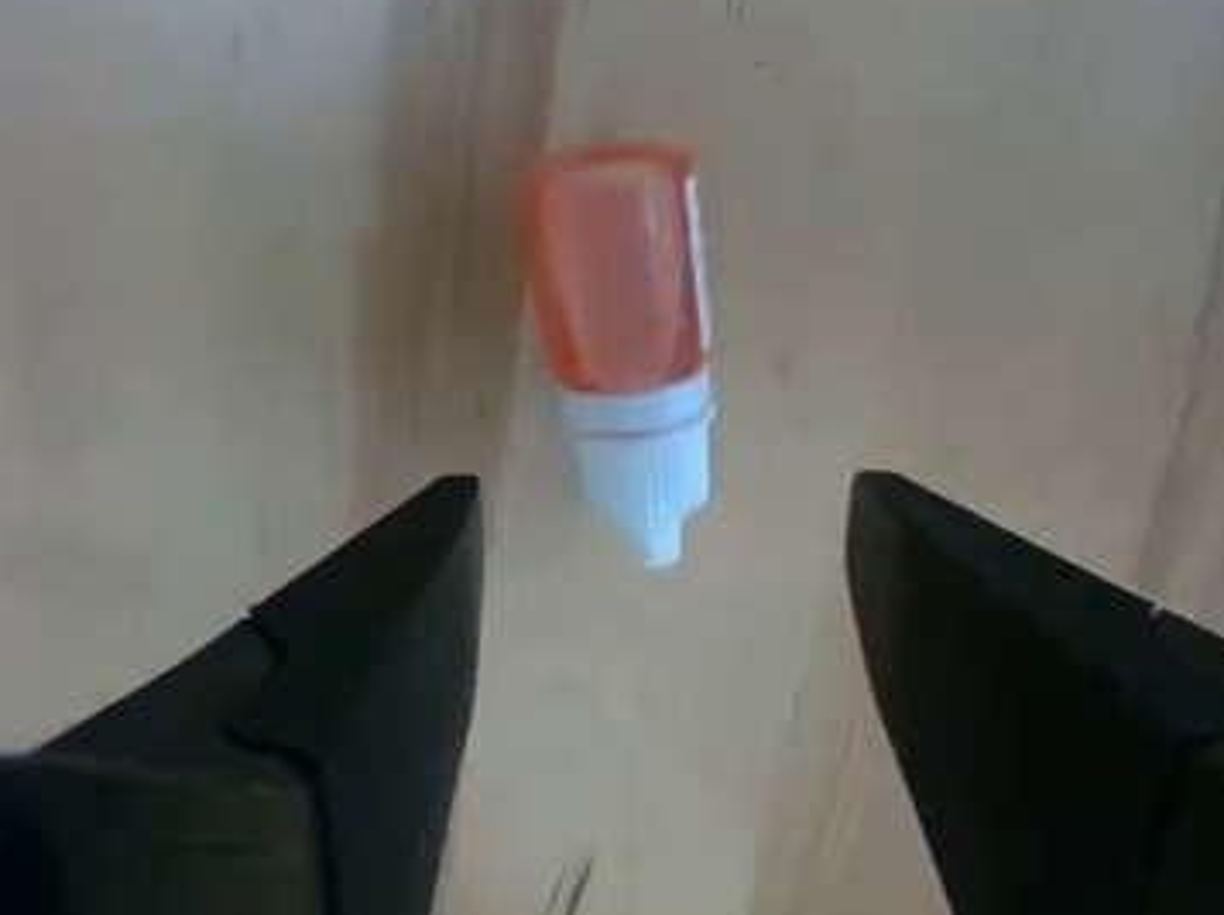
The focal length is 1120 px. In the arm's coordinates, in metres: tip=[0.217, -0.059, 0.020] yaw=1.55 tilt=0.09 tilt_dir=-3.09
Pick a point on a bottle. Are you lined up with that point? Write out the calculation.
Bottle: pixel (615, 224)
Where the gripper would land: (679, 463)
Offset right in the picture ~ -0.008 m
Offset up in the picture ~ 0.027 m
Picture right, in the arm's axes = (cos(yaw), sin(yaw)) = (cos(1.55), sin(1.55)) = (0.021, 1.000)
Picture up, in the arm's axes = (-sin(yaw), cos(yaw)) = (-1.000, 0.021)
Move = offset right * picture right + offset up * picture up = -0.008 * (0.021, 1.000) + 0.027 * (-1.000, 0.021) = (-0.027, -0.007) m
Goal = tip + move = (0.217, -0.059) + (-0.027, -0.007) = (0.190, -0.066) m
Distance to move = sqrt((-0.027)**2 + (-0.007)**2) = 0.028 m
Lined up (within 0.02 m)? 0.028 >= 0.02, so no
